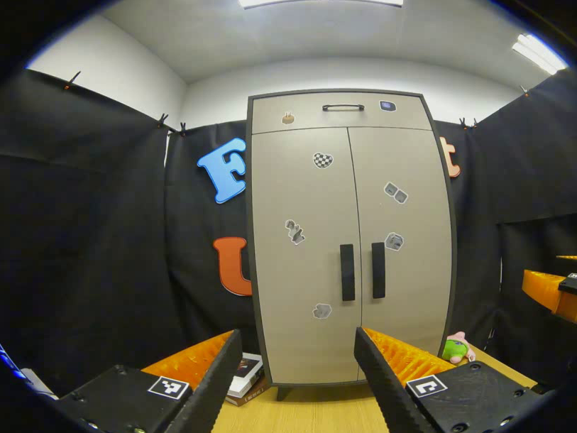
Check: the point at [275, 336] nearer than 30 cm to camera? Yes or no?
no
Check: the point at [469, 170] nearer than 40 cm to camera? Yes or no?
no
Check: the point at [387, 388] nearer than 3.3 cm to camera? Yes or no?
no
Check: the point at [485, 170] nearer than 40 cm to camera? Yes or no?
no
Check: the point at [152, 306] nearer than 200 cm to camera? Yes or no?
yes
